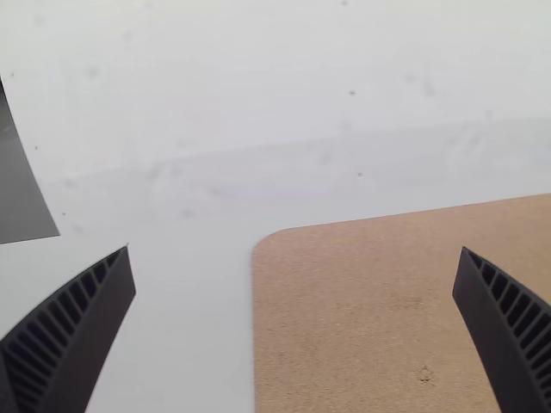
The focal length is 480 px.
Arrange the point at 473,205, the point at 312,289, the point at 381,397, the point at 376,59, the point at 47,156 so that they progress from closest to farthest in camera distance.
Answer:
the point at 381,397, the point at 312,289, the point at 473,205, the point at 376,59, the point at 47,156

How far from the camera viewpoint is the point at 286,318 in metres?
0.37

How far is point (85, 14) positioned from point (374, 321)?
59.6 cm

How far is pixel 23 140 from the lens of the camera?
0.71 meters

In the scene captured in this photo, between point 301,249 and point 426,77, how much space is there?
410 millimetres

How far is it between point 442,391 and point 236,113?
542 mm

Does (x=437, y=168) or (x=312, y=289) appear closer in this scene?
(x=312, y=289)

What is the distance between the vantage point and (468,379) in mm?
297

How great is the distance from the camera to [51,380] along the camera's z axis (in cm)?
7.8

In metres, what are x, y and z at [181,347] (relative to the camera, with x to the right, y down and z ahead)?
(-0.091, 0.104, 0.353)

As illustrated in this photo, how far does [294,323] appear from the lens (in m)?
0.36

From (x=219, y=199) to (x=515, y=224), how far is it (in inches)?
20.31

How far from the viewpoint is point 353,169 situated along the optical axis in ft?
2.58

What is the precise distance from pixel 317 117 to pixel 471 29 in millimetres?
291

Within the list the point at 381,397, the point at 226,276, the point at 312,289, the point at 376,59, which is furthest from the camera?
the point at 376,59

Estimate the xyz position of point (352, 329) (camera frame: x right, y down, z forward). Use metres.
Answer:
(0.042, 0.087, 0.350)

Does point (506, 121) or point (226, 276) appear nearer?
point (226, 276)

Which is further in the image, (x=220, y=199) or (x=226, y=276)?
(x=220, y=199)

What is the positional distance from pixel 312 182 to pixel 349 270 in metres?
0.41

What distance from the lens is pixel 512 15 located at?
62.9cm

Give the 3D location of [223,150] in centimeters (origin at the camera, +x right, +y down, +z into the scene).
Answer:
(-11.8, -10.4, 75.2)

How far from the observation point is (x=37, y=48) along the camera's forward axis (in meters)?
0.61

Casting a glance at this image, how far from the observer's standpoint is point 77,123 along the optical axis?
2.303ft
